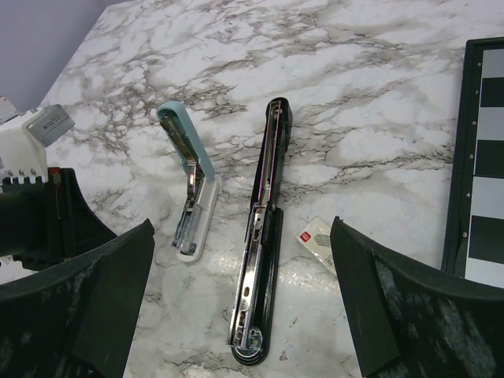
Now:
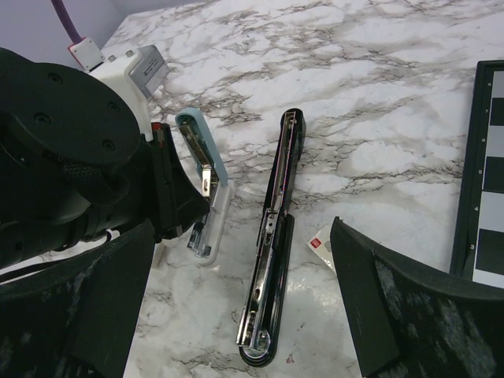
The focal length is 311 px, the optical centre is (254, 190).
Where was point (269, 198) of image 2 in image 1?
[256, 192]
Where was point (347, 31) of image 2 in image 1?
[332, 14]
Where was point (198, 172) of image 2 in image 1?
[184, 167]
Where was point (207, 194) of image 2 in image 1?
[192, 190]
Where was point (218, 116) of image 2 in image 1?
[203, 109]
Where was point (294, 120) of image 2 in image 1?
[279, 110]
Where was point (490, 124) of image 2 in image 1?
[480, 106]
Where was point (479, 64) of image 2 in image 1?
[469, 43]
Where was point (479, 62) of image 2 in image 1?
[468, 41]
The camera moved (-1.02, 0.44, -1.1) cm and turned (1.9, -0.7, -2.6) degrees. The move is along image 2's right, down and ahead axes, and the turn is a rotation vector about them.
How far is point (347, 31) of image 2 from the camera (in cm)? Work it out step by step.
Same point in image 1: (332, 14)
Lens distortion: small
Without the rotation = (332, 14) rotated by (-1.9, 0.7, 2.6) degrees = (342, 31)
Parallax in x = 342 − 347 = -5 px, too small to triangulate
Depth by eye ≈ 46.5 cm
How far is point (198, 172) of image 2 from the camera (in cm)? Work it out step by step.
Same point in image 1: (184, 167)
Lens distortion: small
Without the rotation = (184, 167) rotated by (-1.9, 0.7, 2.6) degrees = (189, 174)
Parallax in x = 189 − 198 = -9 px, too small to triangulate
Depth by eye ≈ 37.2 cm
